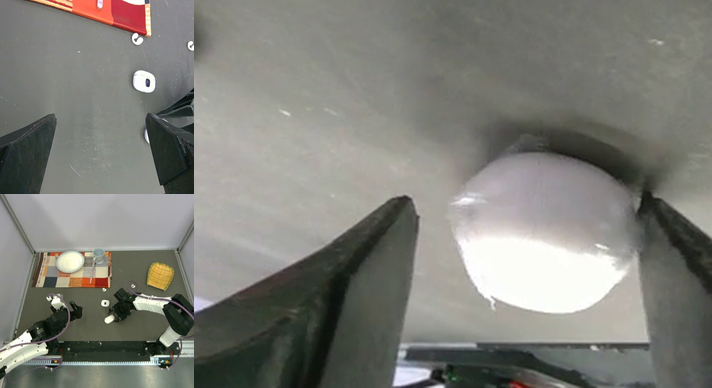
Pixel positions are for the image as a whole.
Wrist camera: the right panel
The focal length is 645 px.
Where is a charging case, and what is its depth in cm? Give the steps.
Position in the image: (547, 236)
Opposite edges: (450, 220), (638, 244)
Size in pixels = √((638 − 450)² + (244 − 220)²) = 190 px
Actual size ≈ 4.1 cm
Depth = focal length × actual size / size in pixels = 645 × 4.1 / 190 = 13.9 cm
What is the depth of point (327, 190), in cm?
20.9
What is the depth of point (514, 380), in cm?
45.2
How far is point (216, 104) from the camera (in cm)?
16.6
